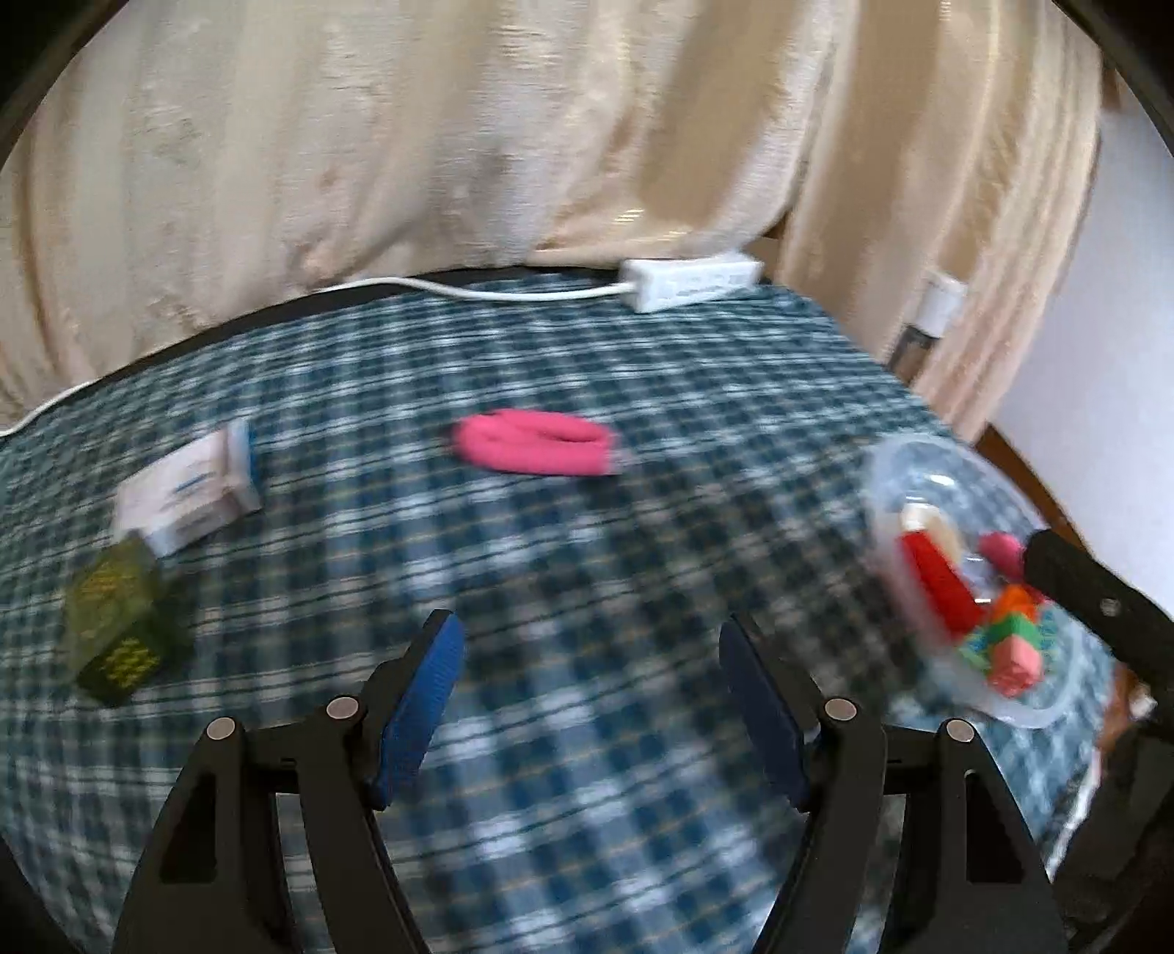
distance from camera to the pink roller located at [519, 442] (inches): 9.0
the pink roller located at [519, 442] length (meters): 0.081
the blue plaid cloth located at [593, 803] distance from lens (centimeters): 13.5
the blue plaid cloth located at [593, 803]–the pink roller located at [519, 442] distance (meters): 0.171
